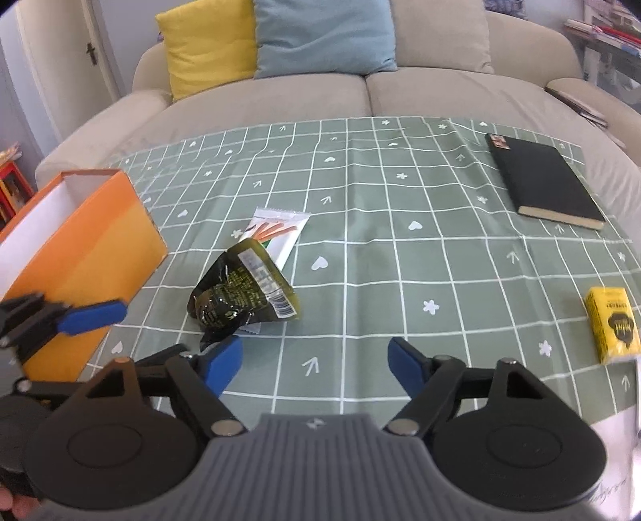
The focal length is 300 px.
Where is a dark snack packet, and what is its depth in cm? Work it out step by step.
Position in the image: (243, 288)
Edges: (201, 326), (279, 271)
Size in the image = √((279 - 201)² + (326 - 271)²) = 95 px
Actual size ≈ 7.4 cm
Depth = focal length · actual size / size in the image = 300 · 7.4 / 95 = 23.4 cm
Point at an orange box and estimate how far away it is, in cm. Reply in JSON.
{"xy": [85, 243], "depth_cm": 20.8}
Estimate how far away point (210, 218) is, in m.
0.34
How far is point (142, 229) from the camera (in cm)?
26.9
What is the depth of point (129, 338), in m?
0.24
